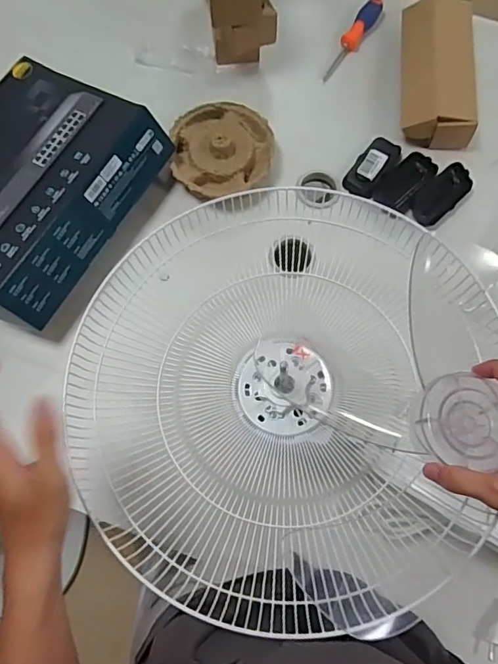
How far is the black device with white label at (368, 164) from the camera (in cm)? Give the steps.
Endpoints: (392, 142), (351, 194)
True size ≈ 10.3 cm
Size in pixels = √((392 - 351)² + (194 - 142)²) = 66 px
Focal length ≈ 490 px
Depth = focal length × true size / size in pixels = 490 × 10.3 / 66 = 76.5 cm
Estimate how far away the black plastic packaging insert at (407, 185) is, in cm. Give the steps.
Endpoints: (424, 155), (384, 205)
True size ≈ 10.0 cm
Size in pixels = √((424 - 384)² + (205 - 155)²) = 64 px
Depth = focal length × true size / size in pixels = 490 × 10.0 / 64 = 76.6 cm
